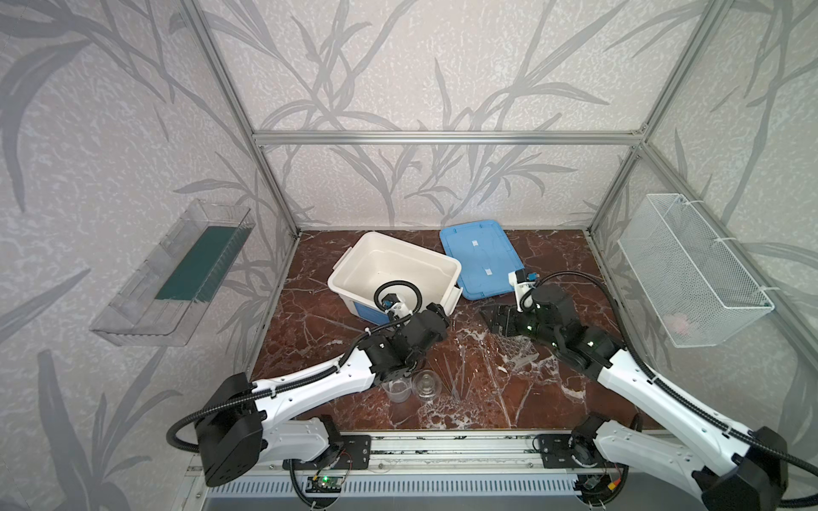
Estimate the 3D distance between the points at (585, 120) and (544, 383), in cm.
78.4
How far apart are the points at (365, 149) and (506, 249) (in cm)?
60.8
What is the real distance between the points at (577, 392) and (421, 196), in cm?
79.7
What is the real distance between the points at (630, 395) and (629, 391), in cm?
0.9
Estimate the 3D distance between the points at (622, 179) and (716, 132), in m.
0.322
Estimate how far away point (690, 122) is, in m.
0.826
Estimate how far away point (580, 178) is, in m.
1.115
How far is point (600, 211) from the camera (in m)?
1.199
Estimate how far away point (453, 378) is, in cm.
86.6
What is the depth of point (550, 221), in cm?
127.3
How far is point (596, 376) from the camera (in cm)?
53.0
